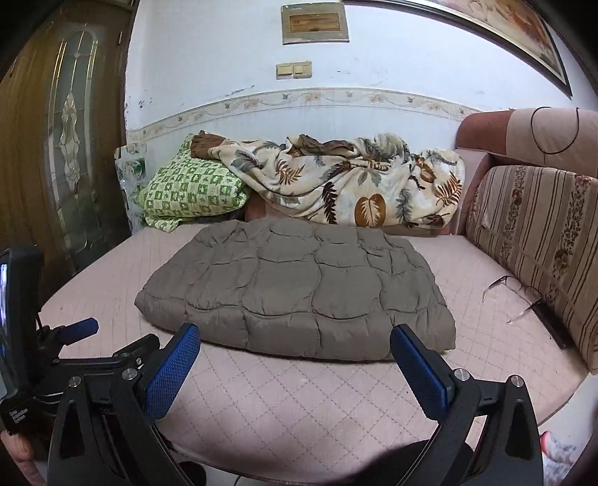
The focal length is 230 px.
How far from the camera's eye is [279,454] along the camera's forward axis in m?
0.186

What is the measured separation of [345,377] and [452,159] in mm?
914

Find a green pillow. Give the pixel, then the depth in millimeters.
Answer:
(190, 190), 777 millimeters

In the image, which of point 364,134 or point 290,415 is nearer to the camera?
point 290,415

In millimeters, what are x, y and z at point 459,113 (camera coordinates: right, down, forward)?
(839, -735, 772)

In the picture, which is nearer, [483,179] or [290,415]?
[290,415]

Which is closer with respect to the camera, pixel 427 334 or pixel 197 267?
pixel 427 334

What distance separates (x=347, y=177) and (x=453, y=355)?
67.2cm

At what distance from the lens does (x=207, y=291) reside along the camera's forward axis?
33.1 centimetres

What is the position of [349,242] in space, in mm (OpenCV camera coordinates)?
(107, -30, 445)

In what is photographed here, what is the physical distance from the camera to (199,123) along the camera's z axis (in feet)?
3.316

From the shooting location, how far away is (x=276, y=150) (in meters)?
0.884

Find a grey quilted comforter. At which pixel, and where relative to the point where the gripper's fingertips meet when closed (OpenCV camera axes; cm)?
(299,288), offset (0.4, 0.7, 19.5)

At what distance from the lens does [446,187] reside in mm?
694

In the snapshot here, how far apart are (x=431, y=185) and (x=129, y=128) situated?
1.667 m

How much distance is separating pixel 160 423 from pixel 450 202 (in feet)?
3.207

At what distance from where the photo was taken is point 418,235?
74.9cm

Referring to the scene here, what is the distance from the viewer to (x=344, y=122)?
0.923 metres

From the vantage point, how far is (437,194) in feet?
2.329
